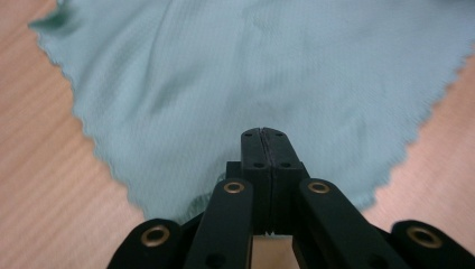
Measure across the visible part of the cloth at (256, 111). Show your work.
Actual span ≈ 19.7 cm
Endpoints: (73, 111), (429, 111)
Apparent span = 429 − 73 = 356 px
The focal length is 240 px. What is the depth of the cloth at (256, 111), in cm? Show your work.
Depth = focal length × actual span ÷ apparent span = 240 × 19.7 ÷ 356 = 13.3 cm
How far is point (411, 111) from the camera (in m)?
0.127
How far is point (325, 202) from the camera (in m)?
0.065
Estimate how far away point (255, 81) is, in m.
0.140
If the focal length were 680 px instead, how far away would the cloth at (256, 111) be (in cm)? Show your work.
Depth = focal length × actual span ÷ apparent span = 680 × 19.7 ÷ 356 = 37.6 cm
